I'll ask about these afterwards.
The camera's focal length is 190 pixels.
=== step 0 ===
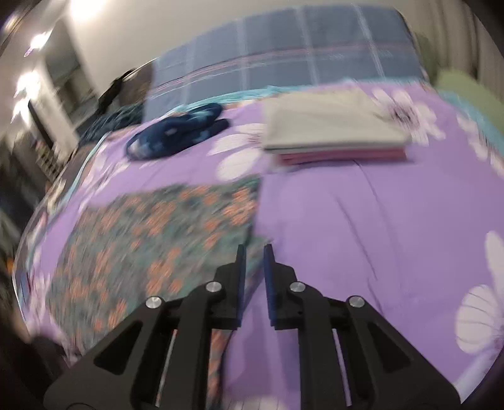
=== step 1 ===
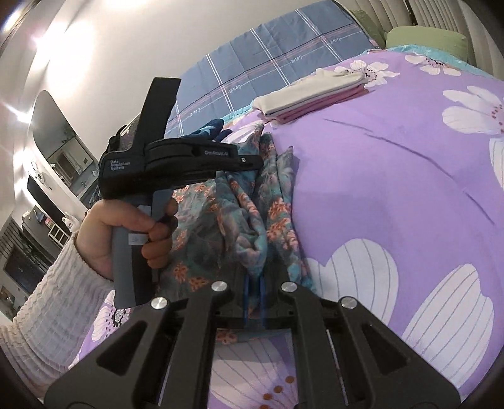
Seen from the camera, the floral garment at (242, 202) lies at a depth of sixteen centimetres.
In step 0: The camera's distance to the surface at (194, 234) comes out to twenty-one centimetres.
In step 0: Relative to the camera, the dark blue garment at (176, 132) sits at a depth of thirty-eight centimetres.
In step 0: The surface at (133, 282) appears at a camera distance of nineteen centimetres.
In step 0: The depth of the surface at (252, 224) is nineteen centimetres.
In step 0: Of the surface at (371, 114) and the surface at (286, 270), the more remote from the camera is the surface at (371, 114).
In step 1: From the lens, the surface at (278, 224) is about fifteen centimetres away.
